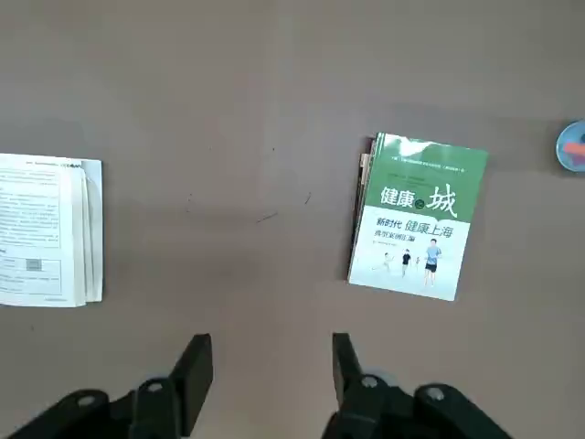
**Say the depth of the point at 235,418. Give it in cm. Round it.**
Roughly 64 centimeters from the viewpoint.

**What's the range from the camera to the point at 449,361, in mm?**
Looks like 625 millimeters.

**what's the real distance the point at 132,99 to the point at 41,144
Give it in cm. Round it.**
It comes to 17 centimeters.

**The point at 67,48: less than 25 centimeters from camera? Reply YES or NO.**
NO.

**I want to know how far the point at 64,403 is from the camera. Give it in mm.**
The depth is 98 millimeters.

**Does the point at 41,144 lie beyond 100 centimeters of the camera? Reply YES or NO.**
NO.

